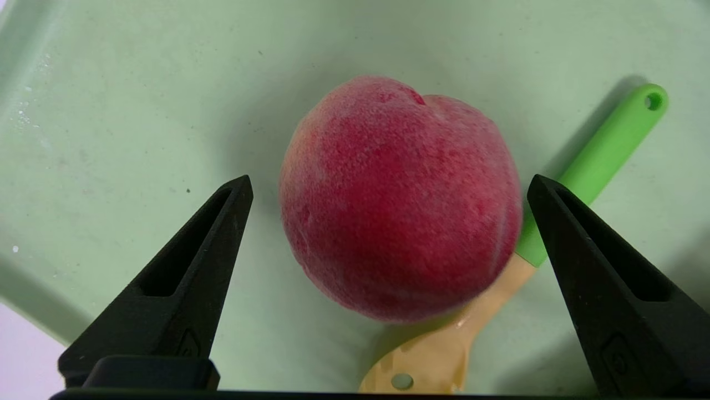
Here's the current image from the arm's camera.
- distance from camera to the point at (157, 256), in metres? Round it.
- 0.08 m
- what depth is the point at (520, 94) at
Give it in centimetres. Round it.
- 14 cm
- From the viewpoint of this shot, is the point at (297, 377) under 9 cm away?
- no
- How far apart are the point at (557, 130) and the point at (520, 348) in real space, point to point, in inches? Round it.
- 4 in
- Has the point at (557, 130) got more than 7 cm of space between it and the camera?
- yes
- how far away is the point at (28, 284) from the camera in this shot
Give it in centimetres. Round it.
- 16 cm
